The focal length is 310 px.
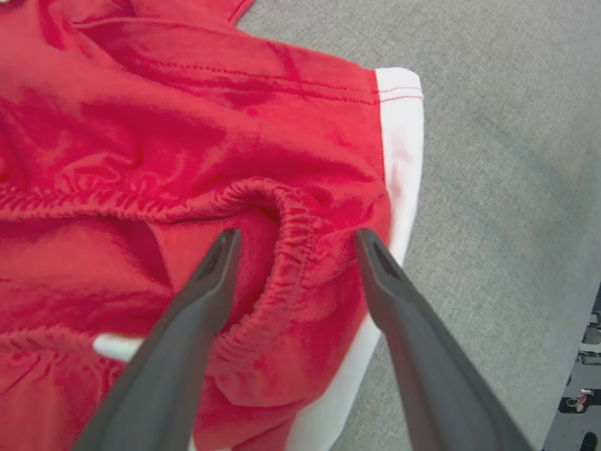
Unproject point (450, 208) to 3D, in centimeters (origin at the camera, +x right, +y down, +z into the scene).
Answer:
(7.5, -0.9, 15.1)

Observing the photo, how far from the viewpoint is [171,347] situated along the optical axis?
63 millimetres

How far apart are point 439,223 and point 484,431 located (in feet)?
0.366

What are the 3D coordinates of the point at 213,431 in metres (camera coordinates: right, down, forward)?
(-0.029, 0.070, 0.106)

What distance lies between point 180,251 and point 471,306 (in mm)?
132

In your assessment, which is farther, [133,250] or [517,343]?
[517,343]

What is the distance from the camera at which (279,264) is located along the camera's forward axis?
0.107m

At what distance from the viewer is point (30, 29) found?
0.390 feet

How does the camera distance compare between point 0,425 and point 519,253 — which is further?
point 519,253

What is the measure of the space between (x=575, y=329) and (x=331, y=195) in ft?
0.507

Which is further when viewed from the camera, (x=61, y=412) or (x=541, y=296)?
(x=541, y=296)

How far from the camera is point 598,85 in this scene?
194 millimetres

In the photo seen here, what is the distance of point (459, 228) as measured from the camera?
15.0 cm

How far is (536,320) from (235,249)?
0.516ft

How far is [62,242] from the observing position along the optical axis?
0.108 meters

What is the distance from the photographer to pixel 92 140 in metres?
0.114

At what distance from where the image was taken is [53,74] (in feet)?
0.345
